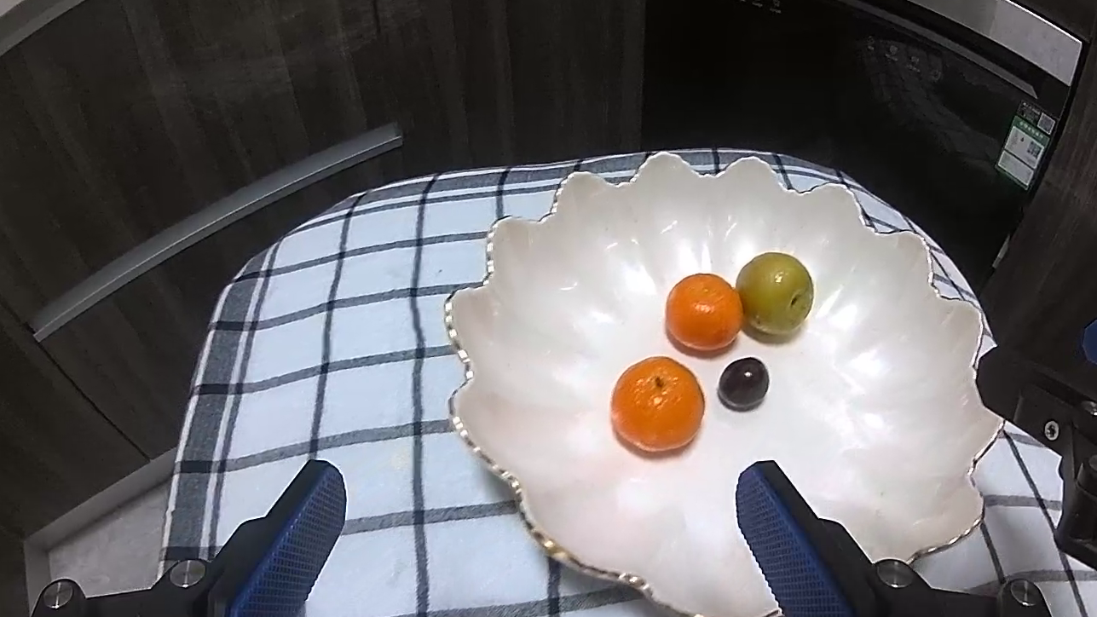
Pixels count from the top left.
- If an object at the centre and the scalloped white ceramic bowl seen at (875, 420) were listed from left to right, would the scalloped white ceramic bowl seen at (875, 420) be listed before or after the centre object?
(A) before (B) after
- (B)
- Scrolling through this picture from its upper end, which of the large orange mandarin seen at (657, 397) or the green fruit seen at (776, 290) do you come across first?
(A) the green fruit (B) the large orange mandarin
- (A)
